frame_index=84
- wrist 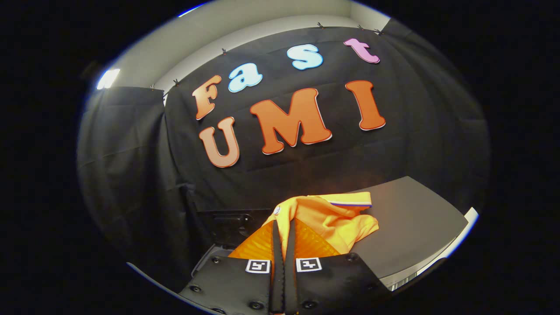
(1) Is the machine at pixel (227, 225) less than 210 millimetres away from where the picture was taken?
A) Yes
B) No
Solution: B)
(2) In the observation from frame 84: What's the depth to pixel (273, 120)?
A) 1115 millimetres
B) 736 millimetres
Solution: B)
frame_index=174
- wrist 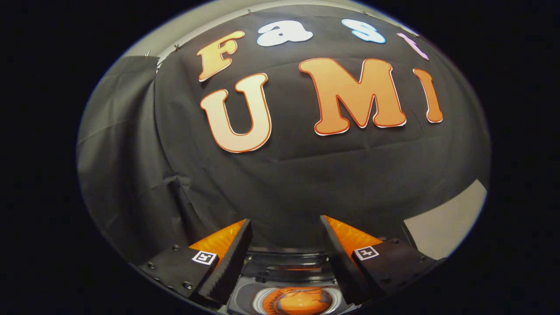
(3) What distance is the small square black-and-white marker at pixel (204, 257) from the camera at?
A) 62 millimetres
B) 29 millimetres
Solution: A)
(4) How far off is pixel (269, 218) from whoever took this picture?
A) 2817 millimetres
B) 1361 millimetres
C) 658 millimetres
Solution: C)
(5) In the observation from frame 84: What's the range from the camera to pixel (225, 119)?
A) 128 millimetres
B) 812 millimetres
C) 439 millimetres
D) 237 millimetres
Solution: B)
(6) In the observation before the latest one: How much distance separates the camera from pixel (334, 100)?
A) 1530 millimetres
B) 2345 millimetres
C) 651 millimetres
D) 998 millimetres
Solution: C)
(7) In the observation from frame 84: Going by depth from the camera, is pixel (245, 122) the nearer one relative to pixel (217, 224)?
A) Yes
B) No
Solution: B)
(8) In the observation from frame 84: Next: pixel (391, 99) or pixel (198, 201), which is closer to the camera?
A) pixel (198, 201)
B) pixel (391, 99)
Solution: B)
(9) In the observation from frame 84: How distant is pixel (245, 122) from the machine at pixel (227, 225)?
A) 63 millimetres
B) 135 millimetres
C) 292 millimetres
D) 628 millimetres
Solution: D)
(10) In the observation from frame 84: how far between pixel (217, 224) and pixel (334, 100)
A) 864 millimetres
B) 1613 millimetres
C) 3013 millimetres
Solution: A)
